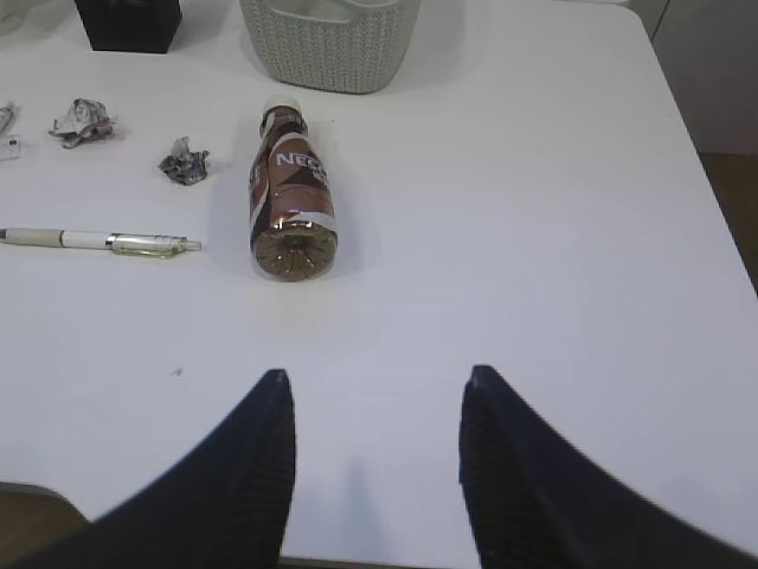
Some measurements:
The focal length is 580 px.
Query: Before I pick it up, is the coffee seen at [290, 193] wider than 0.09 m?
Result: no
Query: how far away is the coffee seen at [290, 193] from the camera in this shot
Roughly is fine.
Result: About 0.38 m from the camera.
